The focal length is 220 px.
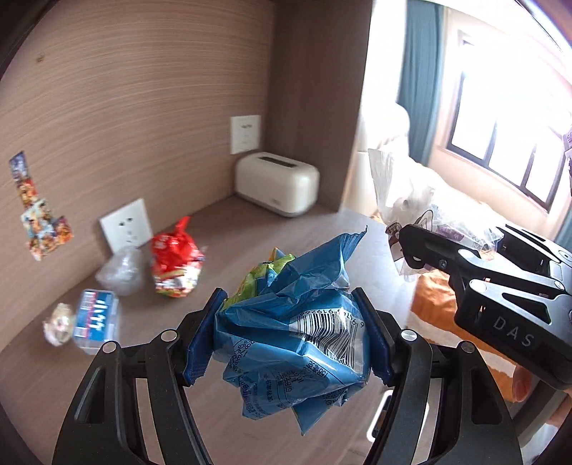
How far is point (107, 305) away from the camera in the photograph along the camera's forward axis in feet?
0.66

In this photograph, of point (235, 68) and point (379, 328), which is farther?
point (235, 68)

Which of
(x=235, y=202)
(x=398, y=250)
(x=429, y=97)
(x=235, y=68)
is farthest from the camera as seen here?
(x=429, y=97)

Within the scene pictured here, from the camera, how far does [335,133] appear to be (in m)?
0.40

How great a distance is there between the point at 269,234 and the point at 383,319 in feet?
1.07

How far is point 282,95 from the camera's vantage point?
1.377ft

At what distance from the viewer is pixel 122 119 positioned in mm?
219

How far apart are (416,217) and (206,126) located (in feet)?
1.26

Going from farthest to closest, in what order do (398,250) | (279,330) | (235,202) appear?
(235,202), (398,250), (279,330)

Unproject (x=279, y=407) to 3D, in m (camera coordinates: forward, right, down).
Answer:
(0.068, -0.003, 0.066)

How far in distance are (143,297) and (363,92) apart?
0.50 meters

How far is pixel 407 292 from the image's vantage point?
1.026 ft

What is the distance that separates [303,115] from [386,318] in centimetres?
45.2

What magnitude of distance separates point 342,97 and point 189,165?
32.1cm

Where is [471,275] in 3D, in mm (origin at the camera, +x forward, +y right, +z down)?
(72, 83, 16)

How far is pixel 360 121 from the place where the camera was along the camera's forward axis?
0.37 m

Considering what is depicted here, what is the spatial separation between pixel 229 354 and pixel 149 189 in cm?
35.1

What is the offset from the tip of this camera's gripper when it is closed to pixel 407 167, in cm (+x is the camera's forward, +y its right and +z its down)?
(2.7, 10.1, -9.5)

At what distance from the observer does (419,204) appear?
135 millimetres

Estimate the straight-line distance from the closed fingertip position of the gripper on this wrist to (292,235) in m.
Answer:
0.28

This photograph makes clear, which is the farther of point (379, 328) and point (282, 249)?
point (282, 249)

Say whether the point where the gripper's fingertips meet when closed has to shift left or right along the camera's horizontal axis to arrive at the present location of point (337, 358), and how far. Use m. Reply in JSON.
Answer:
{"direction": "right", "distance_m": 0.019}

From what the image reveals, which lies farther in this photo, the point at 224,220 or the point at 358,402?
the point at 224,220

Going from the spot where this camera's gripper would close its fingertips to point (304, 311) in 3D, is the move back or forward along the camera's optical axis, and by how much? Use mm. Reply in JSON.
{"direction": "back", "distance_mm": 50}

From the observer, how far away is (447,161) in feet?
5.81

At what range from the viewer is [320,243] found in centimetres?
39.4

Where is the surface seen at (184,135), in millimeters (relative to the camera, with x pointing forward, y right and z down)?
(328, -181, -185)
